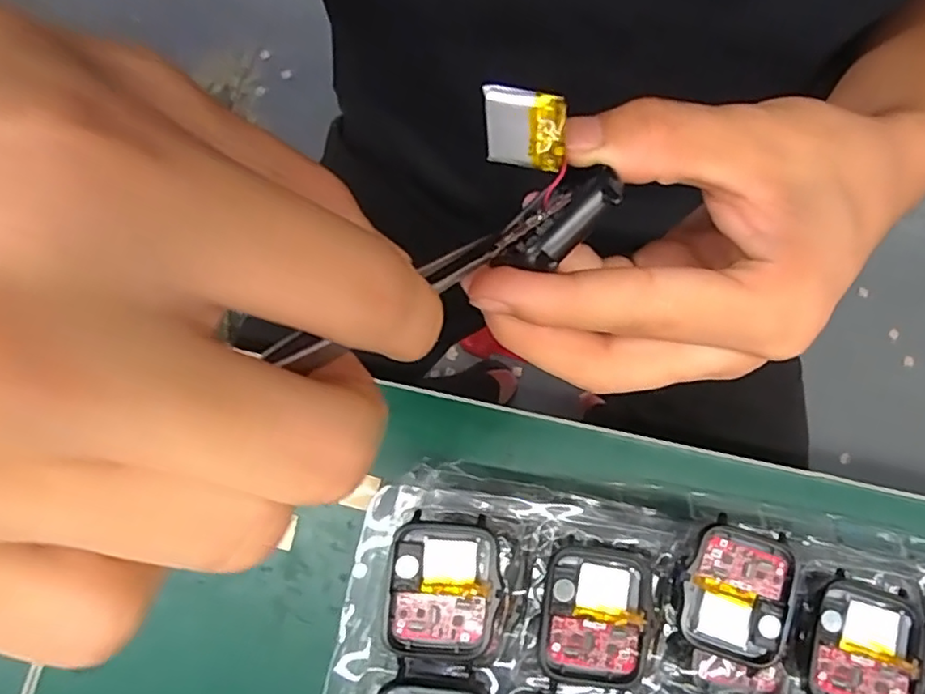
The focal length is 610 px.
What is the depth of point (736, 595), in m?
0.210
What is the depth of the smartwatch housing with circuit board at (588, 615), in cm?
20.8
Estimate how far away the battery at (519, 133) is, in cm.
15.6
